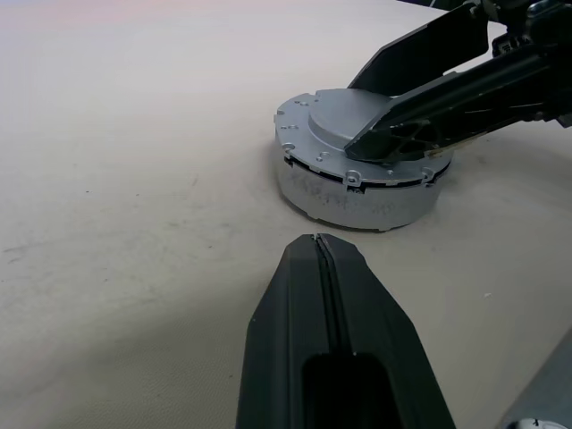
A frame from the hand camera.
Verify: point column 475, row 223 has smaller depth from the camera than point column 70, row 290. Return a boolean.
false
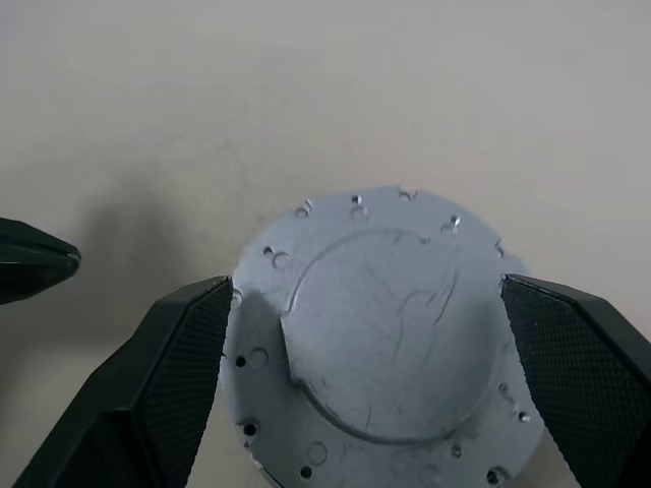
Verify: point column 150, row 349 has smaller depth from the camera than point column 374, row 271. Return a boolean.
true
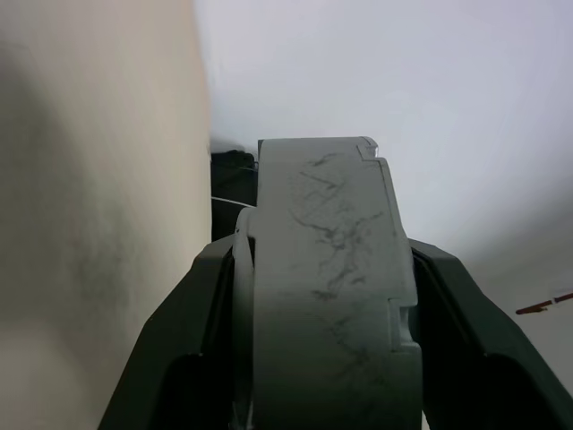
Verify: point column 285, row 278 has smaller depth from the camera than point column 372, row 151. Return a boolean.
true
